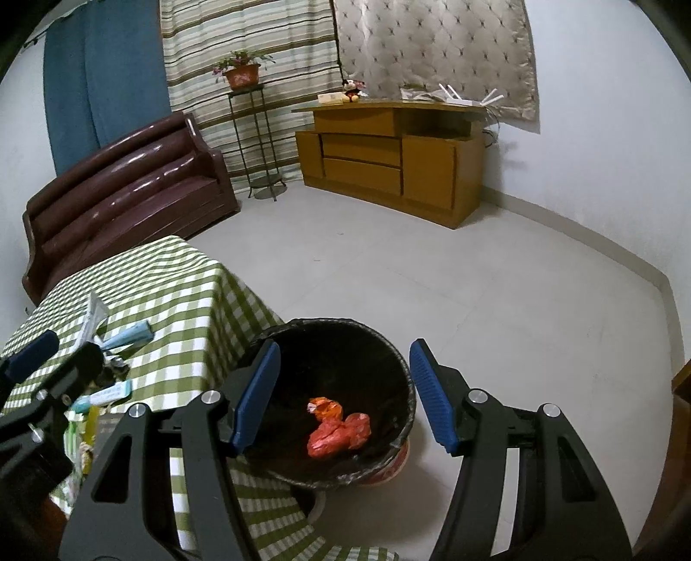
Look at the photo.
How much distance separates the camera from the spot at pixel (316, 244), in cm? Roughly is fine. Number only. 140
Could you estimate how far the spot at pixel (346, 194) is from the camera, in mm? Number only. 1833
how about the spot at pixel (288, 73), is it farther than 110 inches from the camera No.
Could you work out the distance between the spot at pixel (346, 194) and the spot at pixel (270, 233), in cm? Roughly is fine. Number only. 62
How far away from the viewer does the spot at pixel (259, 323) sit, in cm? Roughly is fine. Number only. 37
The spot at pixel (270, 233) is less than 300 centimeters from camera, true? Yes.
